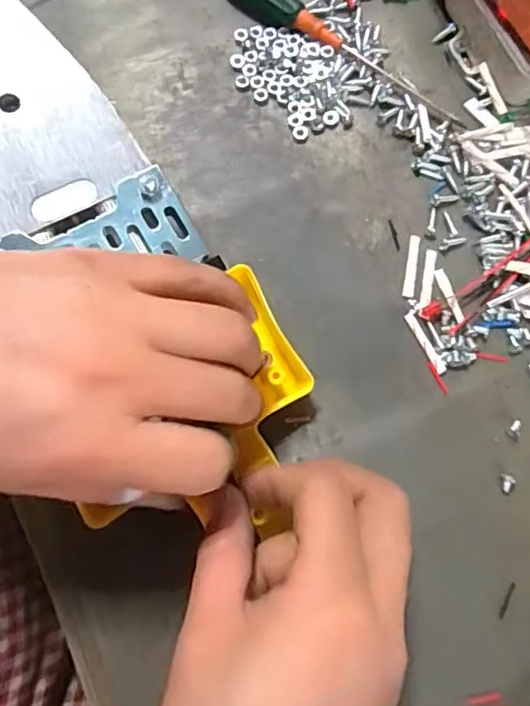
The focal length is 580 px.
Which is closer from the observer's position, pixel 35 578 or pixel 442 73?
pixel 442 73

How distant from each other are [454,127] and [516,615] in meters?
0.217

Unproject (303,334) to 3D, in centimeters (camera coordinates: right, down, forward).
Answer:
(1.8, -1.0, 26.0)

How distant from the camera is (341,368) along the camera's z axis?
25.8 centimetres

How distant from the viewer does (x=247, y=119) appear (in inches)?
10.75

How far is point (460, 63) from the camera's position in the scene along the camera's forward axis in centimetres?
27.4

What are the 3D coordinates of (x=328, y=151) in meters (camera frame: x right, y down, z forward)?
(0.031, -0.100, 0.270)

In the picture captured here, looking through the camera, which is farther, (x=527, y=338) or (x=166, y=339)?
(x=527, y=338)

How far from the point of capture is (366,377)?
25.7 cm

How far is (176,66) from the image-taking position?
27.4 cm

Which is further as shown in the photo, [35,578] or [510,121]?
[35,578]

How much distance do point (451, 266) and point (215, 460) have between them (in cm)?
14.4

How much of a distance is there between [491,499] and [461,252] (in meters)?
0.108

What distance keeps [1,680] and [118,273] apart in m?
0.228

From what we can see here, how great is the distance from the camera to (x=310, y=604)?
174 mm

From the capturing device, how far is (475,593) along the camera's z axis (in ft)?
0.813

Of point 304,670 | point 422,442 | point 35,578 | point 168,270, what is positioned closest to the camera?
point 304,670

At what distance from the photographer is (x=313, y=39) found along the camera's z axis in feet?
0.896

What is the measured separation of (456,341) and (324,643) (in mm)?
138

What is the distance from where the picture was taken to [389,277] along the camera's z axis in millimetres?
262

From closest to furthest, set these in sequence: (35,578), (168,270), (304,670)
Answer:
(304,670) < (168,270) < (35,578)

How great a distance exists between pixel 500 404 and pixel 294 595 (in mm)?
132

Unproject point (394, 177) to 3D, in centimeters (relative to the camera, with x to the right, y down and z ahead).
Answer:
(6.3, -8.6, 26.8)
